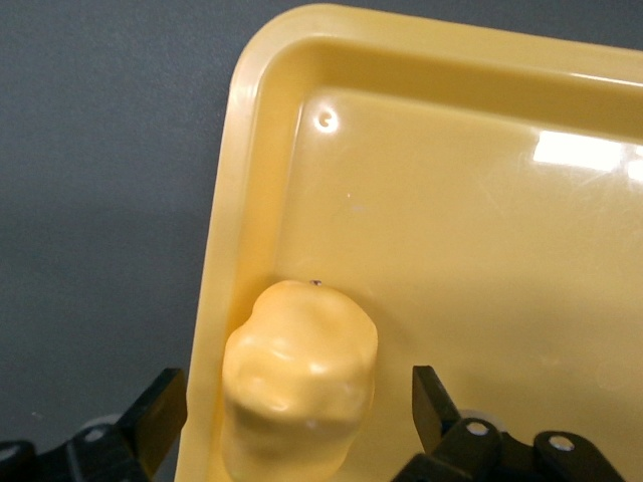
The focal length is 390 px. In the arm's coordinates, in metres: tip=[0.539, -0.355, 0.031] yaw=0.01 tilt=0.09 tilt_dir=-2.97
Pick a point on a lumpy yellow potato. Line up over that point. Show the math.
Lumpy yellow potato: pixel (299, 378)
Where the gripper would land: (300, 392)
Offset right in the image ~ 0.003 m
Offset up in the image ~ 0.013 m
Image right, in the arm's axes = (cos(yaw), sin(yaw)) = (cos(0.01), sin(0.01)) = (1.000, 0.010)
Image up, in the arm's axes = (-sin(yaw), cos(yaw)) = (-0.010, 1.000)
Move = offset right * image right + offset up * image up = 0.003 * (1.000, 0.010) + 0.013 * (-0.010, 1.000) = (0.003, 0.013) m
Goal = tip + move = (0.539, -0.355) + (0.003, 0.013) = (0.542, -0.342) m
Length of the move = sqrt(0.003**2 + 0.013**2) = 0.013 m
Lined up already (within 0.02 m)? 0.013 < 0.02, so yes
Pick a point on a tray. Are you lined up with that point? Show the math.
Tray: pixel (452, 251)
Where the gripper would land: (300, 392)
Offset right in the image ~ 0.071 m
Offset up in the image ~ 0.055 m
Image right, in the arm's axes = (cos(yaw), sin(yaw)) = (cos(0.01), sin(0.01)) = (1.000, 0.010)
Image up, in the arm's axes = (-sin(yaw), cos(yaw)) = (-0.010, 1.000)
Move = offset right * image right + offset up * image up = 0.071 * (1.000, 0.010) + 0.055 * (-0.010, 1.000) = (0.070, 0.056) m
Goal = tip + move = (0.539, -0.355) + (0.070, 0.056) = (0.609, -0.299) m
Length of the move = sqrt(0.070**2 + 0.056**2) = 0.090 m
Lined up (within 0.02 m)? 0.090 >= 0.02, so no
